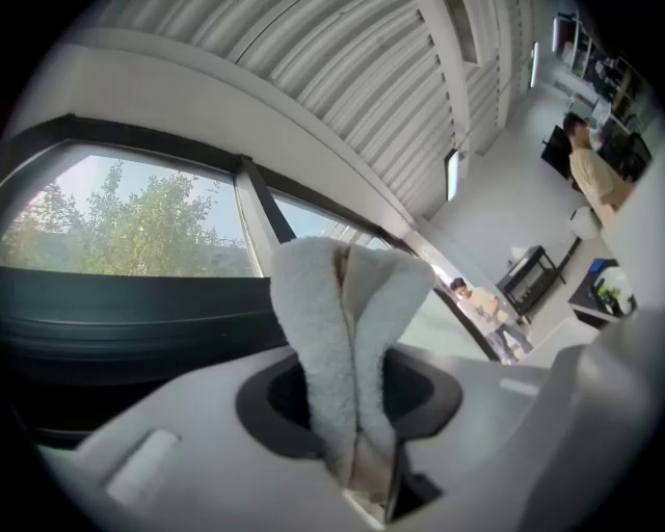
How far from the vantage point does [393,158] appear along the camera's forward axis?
1302 millimetres

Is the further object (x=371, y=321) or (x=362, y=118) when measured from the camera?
(x=362, y=118)

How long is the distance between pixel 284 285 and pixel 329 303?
2.7cm

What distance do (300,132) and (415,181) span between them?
1597 millimetres

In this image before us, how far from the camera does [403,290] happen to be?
0.285 feet

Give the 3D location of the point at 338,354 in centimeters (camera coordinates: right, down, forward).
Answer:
(0.1, 4.7, 7.5)

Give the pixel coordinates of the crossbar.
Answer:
[125, 321]

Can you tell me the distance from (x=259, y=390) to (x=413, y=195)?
231.6 cm

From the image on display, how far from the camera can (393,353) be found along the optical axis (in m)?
0.078

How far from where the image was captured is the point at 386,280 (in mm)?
95

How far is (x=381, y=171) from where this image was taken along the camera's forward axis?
1.354 metres

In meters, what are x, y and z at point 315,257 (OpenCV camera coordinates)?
(-0.012, -0.004, 0.088)

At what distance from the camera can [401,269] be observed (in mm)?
93

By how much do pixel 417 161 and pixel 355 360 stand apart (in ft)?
6.737

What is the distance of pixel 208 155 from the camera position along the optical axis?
470 millimetres

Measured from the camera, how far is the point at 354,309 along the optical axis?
8.9 cm

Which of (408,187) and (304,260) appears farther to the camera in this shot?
(408,187)

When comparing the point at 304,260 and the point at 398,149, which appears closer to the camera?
the point at 304,260
